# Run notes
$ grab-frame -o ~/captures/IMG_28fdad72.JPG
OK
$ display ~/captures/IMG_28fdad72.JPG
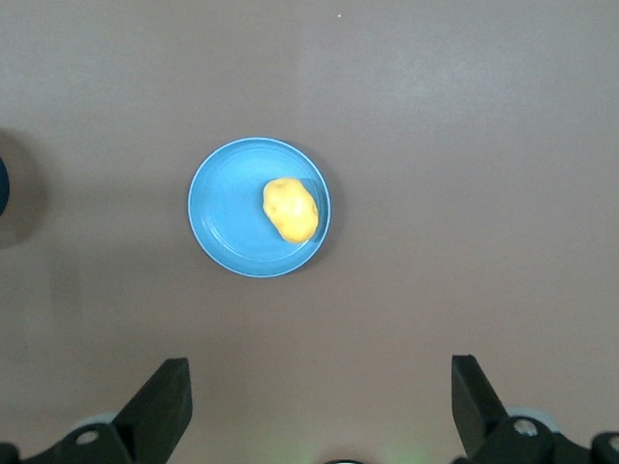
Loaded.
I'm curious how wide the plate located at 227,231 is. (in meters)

0.201 meters

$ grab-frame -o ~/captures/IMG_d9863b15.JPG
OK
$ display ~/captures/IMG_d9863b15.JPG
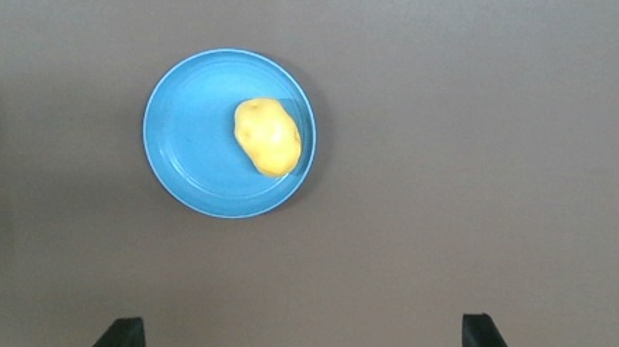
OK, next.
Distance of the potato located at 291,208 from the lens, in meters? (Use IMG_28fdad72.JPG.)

0.591 meters

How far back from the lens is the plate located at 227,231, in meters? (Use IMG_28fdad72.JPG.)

0.643 meters

